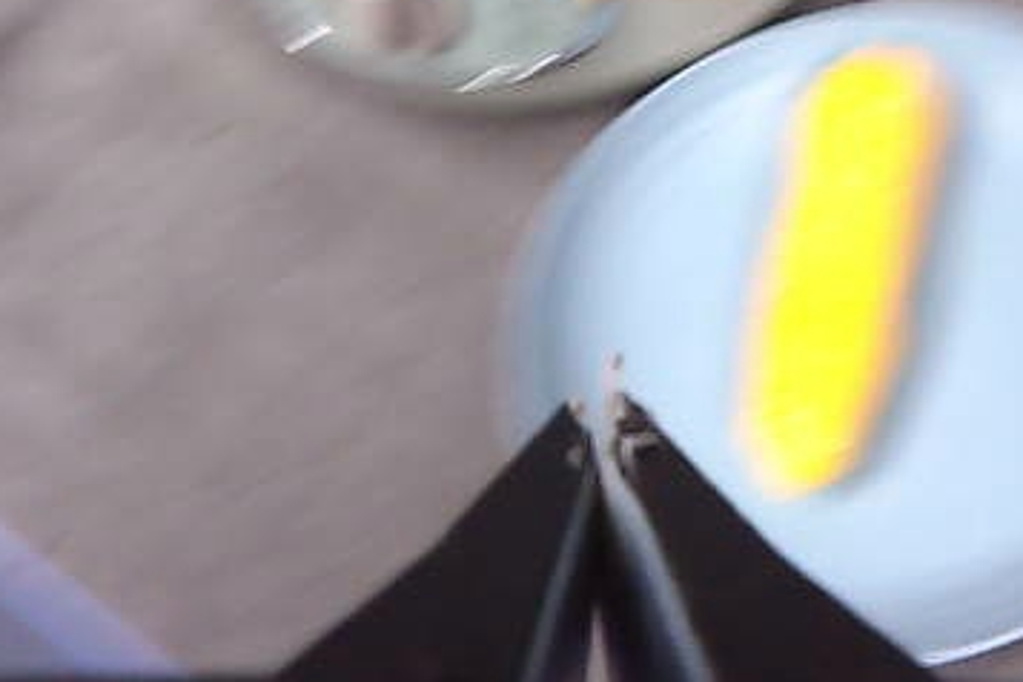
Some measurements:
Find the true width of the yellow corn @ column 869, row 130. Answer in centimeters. 4.1 cm or so.
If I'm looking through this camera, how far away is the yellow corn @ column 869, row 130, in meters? 0.370 m from the camera.
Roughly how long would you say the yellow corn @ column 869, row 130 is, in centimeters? I'd say 13.4 cm.
